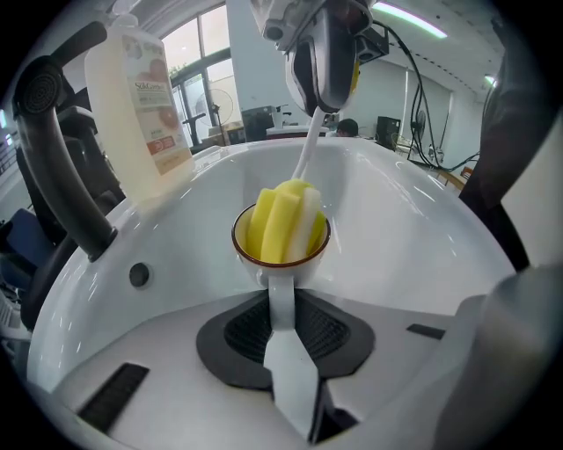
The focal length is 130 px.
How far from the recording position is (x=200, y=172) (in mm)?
182

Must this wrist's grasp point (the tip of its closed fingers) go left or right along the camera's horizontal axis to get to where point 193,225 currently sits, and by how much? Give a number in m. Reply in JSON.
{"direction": "left", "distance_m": 0.123}

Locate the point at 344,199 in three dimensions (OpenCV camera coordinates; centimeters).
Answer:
(11.0, -4.5, 22.3)

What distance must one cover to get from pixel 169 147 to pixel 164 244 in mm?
127

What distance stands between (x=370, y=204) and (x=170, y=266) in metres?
0.251

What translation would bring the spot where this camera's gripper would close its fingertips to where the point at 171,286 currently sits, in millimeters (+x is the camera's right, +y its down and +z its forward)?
(-123, 12, -6)

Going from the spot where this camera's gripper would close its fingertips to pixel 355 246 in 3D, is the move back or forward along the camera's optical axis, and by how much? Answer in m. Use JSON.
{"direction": "forward", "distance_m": 0.047}

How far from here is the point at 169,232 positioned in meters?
0.117

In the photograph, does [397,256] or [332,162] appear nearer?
[397,256]

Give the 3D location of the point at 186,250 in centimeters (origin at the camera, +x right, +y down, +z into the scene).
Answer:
(-11.3, 3.2, 13.3)

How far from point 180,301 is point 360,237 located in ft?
0.734

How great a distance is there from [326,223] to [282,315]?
0.278 feet

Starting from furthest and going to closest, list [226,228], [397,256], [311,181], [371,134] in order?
1. [371,134]
2. [311,181]
3. [226,228]
4. [397,256]

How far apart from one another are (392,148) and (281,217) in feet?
12.197

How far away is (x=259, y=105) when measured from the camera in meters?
2.429

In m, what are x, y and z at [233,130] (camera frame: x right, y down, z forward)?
(-1.215, -2.285, 2.705)

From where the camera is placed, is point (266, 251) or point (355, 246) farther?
point (355, 246)

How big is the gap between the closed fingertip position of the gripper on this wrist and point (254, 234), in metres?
0.055

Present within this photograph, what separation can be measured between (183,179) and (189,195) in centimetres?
3.2

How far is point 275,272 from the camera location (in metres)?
0.097

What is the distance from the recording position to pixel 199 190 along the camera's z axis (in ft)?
0.552

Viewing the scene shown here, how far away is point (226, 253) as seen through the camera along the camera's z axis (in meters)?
0.193

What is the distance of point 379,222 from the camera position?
0.135m

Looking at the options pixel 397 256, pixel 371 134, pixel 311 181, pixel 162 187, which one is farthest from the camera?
pixel 371 134

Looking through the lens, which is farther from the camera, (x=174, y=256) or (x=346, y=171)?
(x=346, y=171)

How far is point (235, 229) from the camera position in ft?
0.366

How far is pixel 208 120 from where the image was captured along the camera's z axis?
284.1 centimetres
